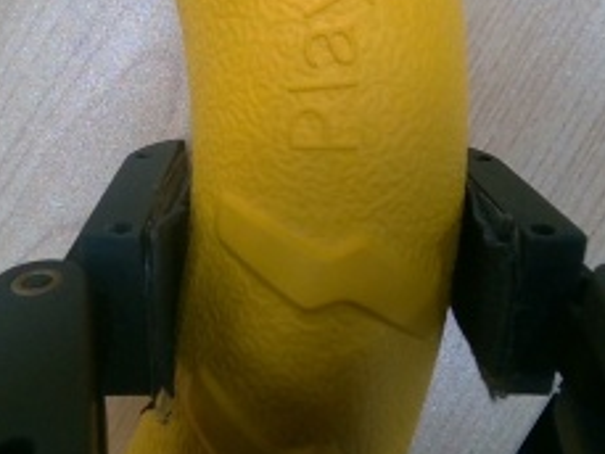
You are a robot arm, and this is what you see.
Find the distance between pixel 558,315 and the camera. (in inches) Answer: 3.0
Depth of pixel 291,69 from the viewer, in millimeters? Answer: 65
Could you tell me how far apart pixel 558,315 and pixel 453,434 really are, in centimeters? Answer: 5.9
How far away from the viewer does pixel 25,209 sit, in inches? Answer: 4.3
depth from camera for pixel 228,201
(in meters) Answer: 0.069
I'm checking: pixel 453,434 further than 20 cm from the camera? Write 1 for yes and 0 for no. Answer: 0
